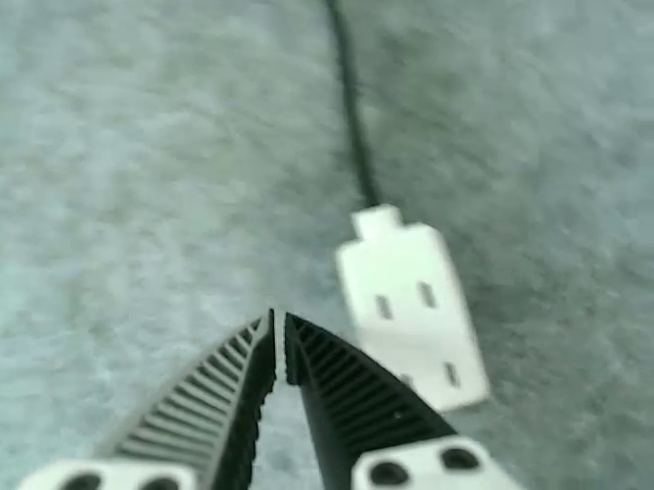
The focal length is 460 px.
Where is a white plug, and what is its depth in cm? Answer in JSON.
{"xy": [405, 300], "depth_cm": 12.0}
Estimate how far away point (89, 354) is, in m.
0.154
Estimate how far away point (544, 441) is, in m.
0.137
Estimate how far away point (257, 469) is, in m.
0.149
